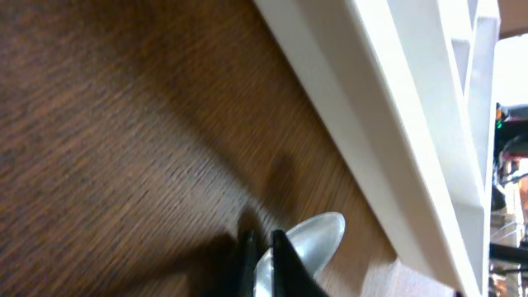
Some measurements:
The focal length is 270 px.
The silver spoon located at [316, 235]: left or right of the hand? Right.
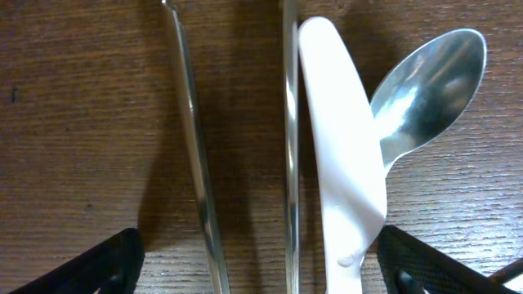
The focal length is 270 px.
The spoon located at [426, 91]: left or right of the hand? Right.
